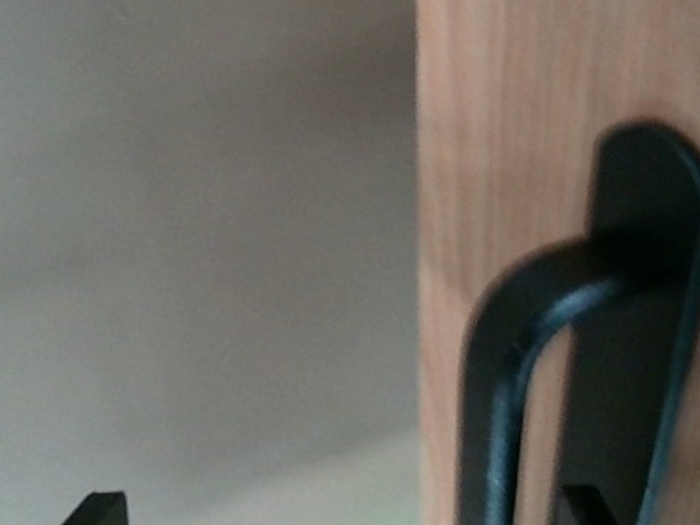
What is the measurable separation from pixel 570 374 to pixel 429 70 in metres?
0.08

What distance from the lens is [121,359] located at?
1.340ft

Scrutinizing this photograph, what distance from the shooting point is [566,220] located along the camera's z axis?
154 millimetres

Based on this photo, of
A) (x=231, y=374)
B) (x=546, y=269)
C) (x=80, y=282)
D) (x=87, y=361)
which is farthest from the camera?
(x=231, y=374)

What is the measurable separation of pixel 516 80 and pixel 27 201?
0.27 metres

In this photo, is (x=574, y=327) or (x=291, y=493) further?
(x=291, y=493)

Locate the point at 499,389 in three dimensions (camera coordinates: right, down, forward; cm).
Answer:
(2.6, 2.2, 12.7)

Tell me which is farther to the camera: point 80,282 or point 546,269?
point 80,282

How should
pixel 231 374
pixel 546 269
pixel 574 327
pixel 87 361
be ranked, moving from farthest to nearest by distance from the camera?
pixel 231 374, pixel 87 361, pixel 574 327, pixel 546 269

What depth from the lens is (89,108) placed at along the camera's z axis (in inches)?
13.23

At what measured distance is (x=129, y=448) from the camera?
441 millimetres

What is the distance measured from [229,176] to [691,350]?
0.918 feet

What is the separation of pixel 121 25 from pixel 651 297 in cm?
26.9

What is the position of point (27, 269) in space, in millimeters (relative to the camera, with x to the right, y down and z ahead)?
(-156, 3, 365)

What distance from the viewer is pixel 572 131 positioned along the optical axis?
145 mm

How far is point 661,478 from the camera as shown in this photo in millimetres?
153

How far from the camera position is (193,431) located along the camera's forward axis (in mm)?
452

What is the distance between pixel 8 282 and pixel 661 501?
31.5 centimetres

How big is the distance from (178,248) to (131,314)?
4.5 centimetres

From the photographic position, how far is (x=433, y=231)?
0.21 m

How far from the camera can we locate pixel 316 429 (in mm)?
489

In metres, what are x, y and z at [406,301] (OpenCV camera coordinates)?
(0.036, 0.024, 0.461)

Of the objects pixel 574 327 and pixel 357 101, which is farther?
pixel 357 101
